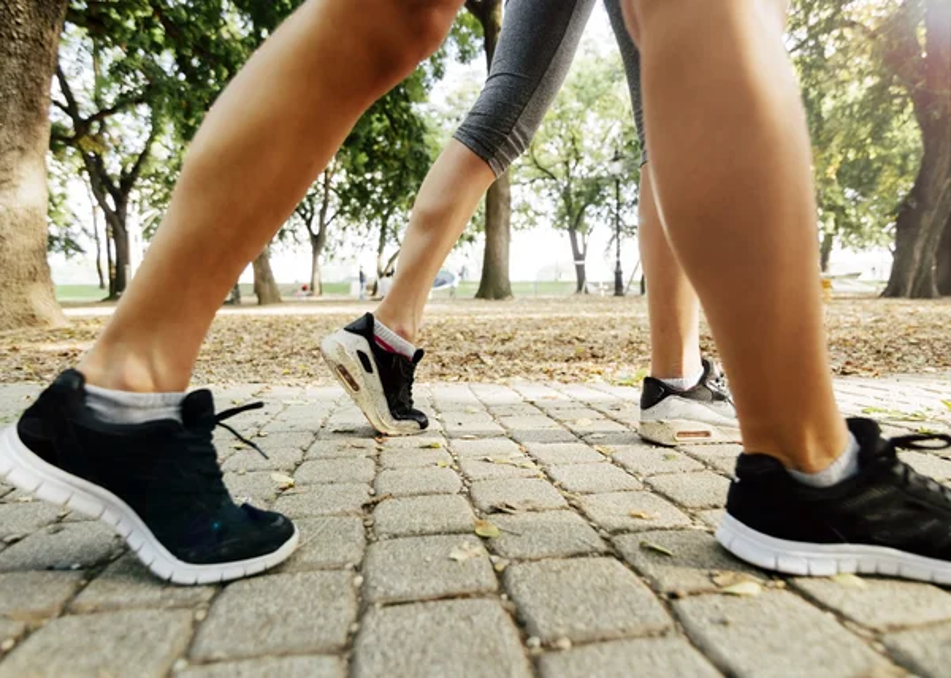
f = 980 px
Q1. How far is the white sneaker at pixel (688, 412) located from the black sneaker at pixel (374, 377)?
A) 0.56 m
B) 1.71 m
C) 0.97 m
A1. A

Q2. If I'm looking through this camera, how far away is the black sneaker at pixel (374, 377)?
A) 1.76 m
B) 3.79 m
A2. A

